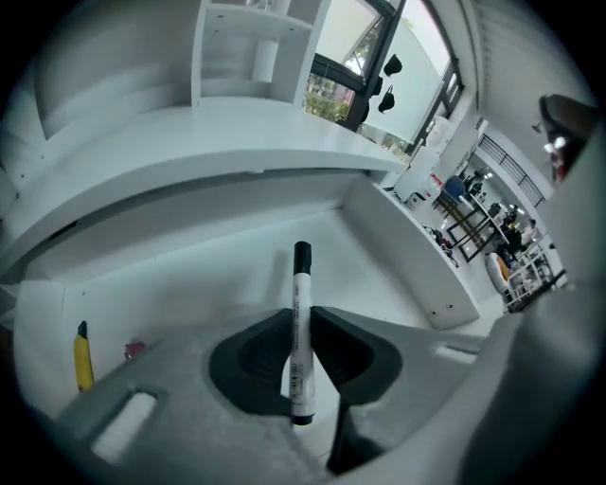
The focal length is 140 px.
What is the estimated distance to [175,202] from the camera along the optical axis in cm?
10.8

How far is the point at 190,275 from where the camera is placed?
135 millimetres

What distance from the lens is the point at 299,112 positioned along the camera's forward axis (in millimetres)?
271

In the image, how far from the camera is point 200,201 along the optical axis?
0.12 meters

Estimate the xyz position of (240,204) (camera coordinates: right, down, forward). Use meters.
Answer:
(-0.071, -0.040, 0.156)

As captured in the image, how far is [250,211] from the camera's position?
17.2 cm

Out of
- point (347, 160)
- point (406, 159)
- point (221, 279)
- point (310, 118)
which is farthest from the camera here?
point (406, 159)

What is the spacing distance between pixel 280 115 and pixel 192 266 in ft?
0.85

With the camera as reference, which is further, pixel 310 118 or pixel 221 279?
pixel 310 118

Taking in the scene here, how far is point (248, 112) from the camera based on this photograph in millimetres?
172

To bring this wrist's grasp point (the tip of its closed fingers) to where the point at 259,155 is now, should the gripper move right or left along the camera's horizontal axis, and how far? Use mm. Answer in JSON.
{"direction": "left", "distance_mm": 35}

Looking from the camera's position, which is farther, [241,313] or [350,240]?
[350,240]

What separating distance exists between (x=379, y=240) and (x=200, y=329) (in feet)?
0.92

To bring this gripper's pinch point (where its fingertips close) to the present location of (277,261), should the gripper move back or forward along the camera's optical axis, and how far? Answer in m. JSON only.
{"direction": "forward", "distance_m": 0.067}

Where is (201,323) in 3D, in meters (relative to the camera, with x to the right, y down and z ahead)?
(-0.099, 0.084, 0.112)

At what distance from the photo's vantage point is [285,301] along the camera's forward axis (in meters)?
0.15

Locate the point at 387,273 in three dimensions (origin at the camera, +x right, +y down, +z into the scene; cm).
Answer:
(14.2, 5.8, 21.2)

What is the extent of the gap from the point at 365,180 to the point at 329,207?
0.264 feet

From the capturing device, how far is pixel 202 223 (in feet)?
0.47

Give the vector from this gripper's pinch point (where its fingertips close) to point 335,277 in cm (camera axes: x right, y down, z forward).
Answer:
(3.8, -0.1, 7.7)

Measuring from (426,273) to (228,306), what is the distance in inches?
10.51

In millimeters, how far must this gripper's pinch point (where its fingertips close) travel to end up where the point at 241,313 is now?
76

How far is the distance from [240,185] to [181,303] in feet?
0.46

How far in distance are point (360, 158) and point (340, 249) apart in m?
0.13

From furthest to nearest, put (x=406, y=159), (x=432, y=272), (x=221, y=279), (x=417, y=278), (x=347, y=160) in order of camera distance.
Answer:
1. (x=406, y=159)
2. (x=417, y=278)
3. (x=432, y=272)
4. (x=221, y=279)
5. (x=347, y=160)

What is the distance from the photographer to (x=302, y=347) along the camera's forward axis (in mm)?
94

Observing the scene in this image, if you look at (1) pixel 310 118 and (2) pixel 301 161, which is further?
(1) pixel 310 118
